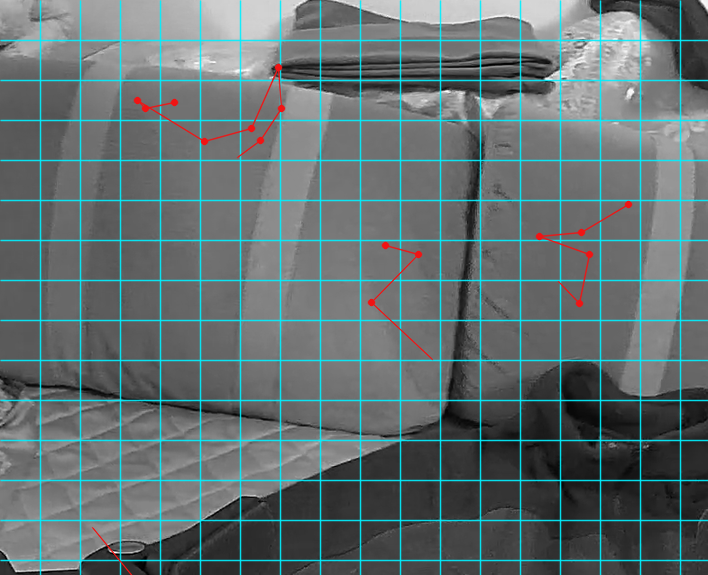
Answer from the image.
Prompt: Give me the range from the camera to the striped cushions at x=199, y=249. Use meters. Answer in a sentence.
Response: The depth at the striped cushions at x=199, y=249 is 0.624 meters.

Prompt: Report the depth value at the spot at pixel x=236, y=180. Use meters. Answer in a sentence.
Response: Seen from the camera, the spot at pixel x=236, y=180 lies at a depth of 0.623 meters.

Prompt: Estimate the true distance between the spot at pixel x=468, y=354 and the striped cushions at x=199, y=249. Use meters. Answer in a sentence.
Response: The spot at pixel x=468, y=354 and the striped cushions at x=199, y=249 sit about 0.287 meters from each other.

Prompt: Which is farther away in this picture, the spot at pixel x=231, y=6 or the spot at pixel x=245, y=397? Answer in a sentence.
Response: Depth comparison of the spot at pixel x=231, y=6 and the spot at pixel x=245, y=397: the farther is the spot at pixel x=231, y=6.

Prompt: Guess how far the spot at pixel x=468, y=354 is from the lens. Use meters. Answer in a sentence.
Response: The picture puts the spot at pixel x=468, y=354 at a depth of 0.666 meters.

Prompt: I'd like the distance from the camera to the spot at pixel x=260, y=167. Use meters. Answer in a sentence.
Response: The spot at pixel x=260, y=167 lies at roughly 0.625 meters from the camera.

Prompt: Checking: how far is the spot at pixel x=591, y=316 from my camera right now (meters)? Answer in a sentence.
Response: In camera coordinates, the spot at pixel x=591, y=316 has a depth of 0.623 meters.

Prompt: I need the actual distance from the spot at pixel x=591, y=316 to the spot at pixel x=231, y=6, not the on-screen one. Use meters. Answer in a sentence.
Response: From the spot at pixel x=591, y=316 to the spot at pixel x=231, y=6 it is 0.666 meters.

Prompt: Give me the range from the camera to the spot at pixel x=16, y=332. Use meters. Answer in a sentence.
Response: In camera coordinates, the spot at pixel x=16, y=332 has a depth of 0.628 meters.

